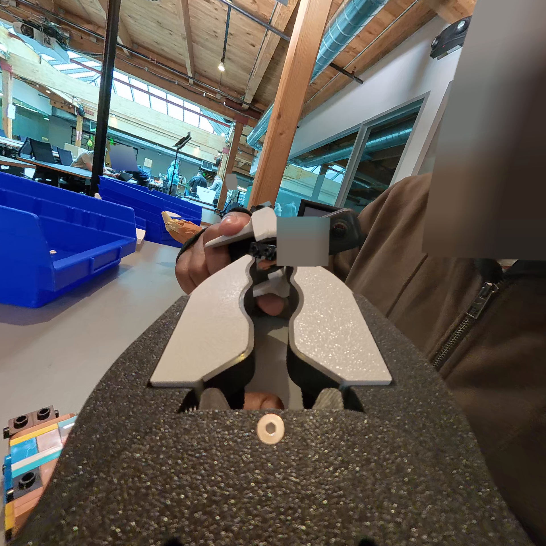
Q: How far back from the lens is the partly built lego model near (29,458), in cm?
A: 10.3
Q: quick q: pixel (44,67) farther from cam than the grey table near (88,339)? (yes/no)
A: yes
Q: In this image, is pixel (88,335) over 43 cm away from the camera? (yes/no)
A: no
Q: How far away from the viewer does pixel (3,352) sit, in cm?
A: 18.5
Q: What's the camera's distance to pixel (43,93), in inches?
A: 192.6
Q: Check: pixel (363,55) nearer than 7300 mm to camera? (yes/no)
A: yes
